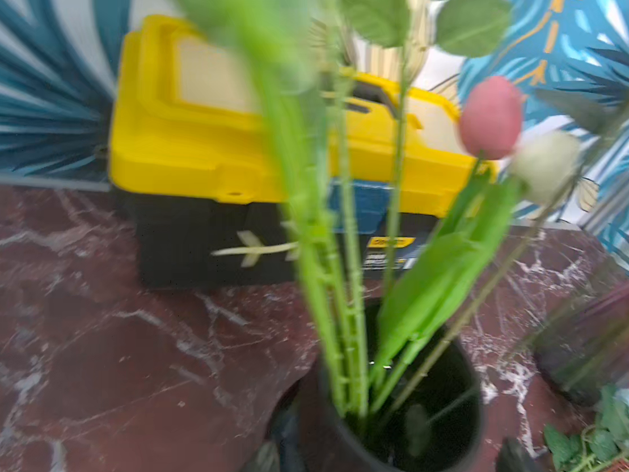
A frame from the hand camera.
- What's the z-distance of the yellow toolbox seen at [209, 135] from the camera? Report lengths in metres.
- Roughly 0.280 metres.
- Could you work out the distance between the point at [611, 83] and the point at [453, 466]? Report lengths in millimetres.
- approx 651 millimetres
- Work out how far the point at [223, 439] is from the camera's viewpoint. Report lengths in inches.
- Maybe 12.6 inches.
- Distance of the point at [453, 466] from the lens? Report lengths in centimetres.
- Its depth is about 16.5 centimetres.
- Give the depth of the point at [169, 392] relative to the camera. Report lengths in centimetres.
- I'd say 33.5 centimetres.
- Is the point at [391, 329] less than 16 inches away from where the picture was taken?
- yes
